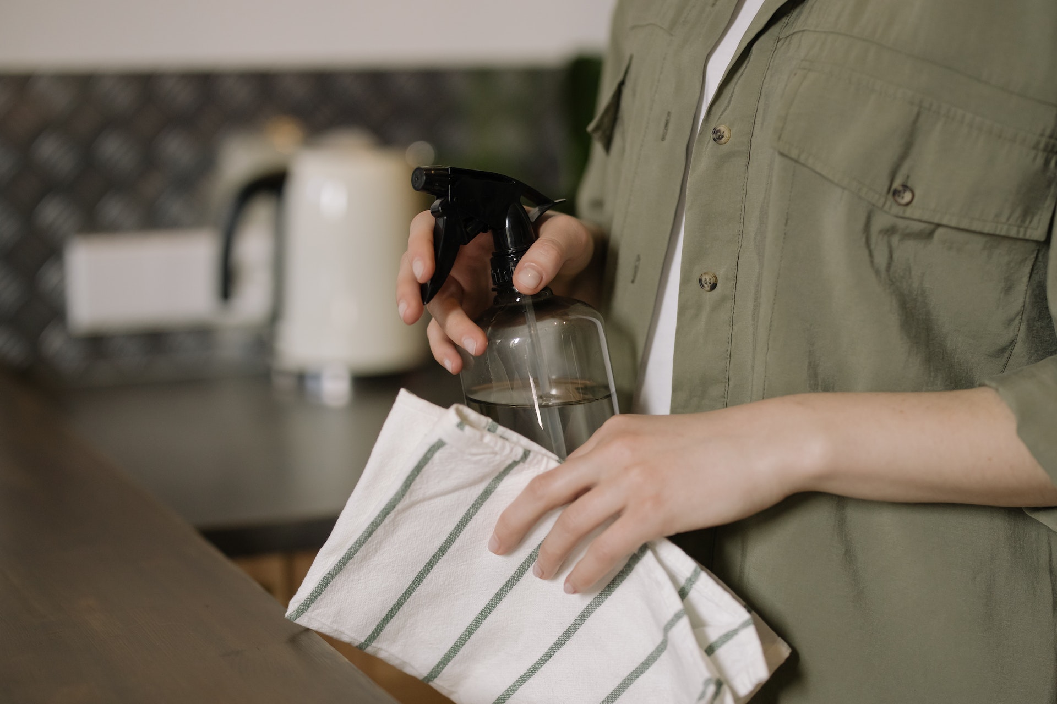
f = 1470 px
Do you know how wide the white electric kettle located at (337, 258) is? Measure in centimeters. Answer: 18.0 cm.
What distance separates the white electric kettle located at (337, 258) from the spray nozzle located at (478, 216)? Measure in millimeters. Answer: 645 mm.
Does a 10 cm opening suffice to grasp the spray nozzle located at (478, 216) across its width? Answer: Yep.
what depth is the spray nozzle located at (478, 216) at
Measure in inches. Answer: 32.6 in.
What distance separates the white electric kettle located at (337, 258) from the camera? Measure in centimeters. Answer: 145.3 cm.
